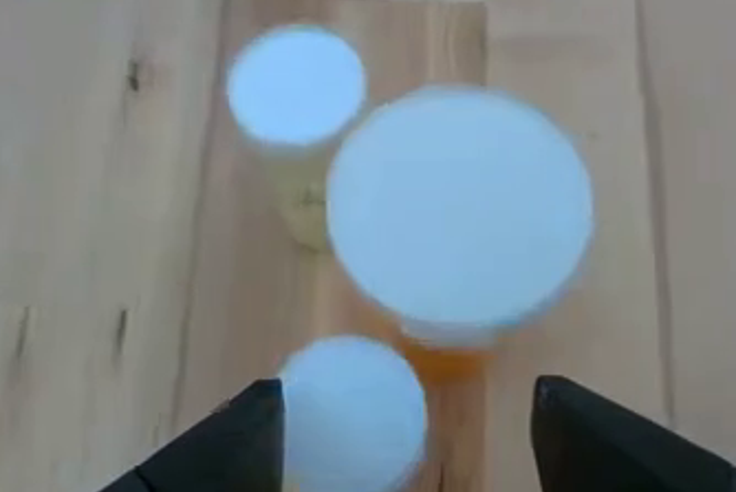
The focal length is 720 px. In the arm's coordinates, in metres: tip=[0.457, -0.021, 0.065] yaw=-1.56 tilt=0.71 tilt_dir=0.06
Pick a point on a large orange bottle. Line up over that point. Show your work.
Large orange bottle: pixel (461, 210)
Where the gripper would land: (406, 416)
Error right in the image ≈ 0.010 m
Error up in the image ≈ 0.033 m
Image right, in the arm's axes = (cos(yaw), sin(yaw)) = (cos(-1.56), sin(-1.56)) = (0.011, -1.000)
Image up, in the arm's axes = (-sin(yaw), cos(yaw)) = (1.000, 0.011)
Move = error right × image right + error up × image up = 0.010 × (0.011, -1.000) + 0.033 × (1.000, 0.011) = (0.033, -0.010) m
Goal = tip + move = (0.457, -0.021) + (0.033, -0.010) = (0.490, -0.031) m
Distance to move = √(0.033² + (-0.010)²) = 0.034 m
Lined up before the move (within 0.02 m)? 0.034 ≥ 0.02, so no
